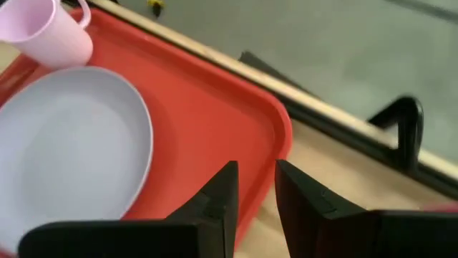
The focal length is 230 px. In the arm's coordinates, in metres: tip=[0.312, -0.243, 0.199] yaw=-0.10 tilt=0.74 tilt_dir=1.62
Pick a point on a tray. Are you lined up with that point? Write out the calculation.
Tray: pixel (222, 122)
Where the gripper would land if lowered vertically: (262, 199)
Gap right in the image ≈ -0.053 m
Gap up in the image ≈ 0.106 m
Image right, in the arm's axes = (cos(yaw), sin(yaw)) = (cos(-0.10), sin(-0.10)) = (0.995, -0.100)
Image up, in the arm's axes = (-sin(yaw), cos(yaw)) = (0.100, 0.995)
Move = gap right × image right + gap up × image up = -0.053 × (0.995, -0.100) + 0.106 × (0.100, 0.995) = (-0.042, 0.111) m
New position = tip + move = (0.312, -0.243) + (-0.042, 0.111) = (0.270, -0.132) m
Distance to move = √((-0.042)² + 0.111²) = 0.119 m
Lined up (within 0.02 m)? 0.119 ≥ 0.02, so no
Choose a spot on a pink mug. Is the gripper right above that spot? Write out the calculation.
Pink mug: pixel (66, 38)
Where the gripper would land if lowered vertically: (262, 199)
Gap right in the image ≈ -0.270 m
Gap up in the image ≈ 0.220 m
Image right, in the arm's axes = (cos(yaw), sin(yaw)) = (cos(-0.10), sin(-0.10)) = (0.995, -0.100)
Image up, in the arm's axes = (-sin(yaw), cos(yaw)) = (0.100, 0.995)
Move = gap right × image right + gap up × image up = -0.270 × (0.995, -0.100) + 0.220 × (0.100, 0.995) = (-0.247, 0.246) m
New position = tip + move = (0.312, -0.243) + (-0.247, 0.246) = (0.065, 0.003) m
Distance to move = √((-0.247)² + 0.246²) = 0.349 m
Lined up (within 0.02 m)? 0.349 ≥ 0.02, so no
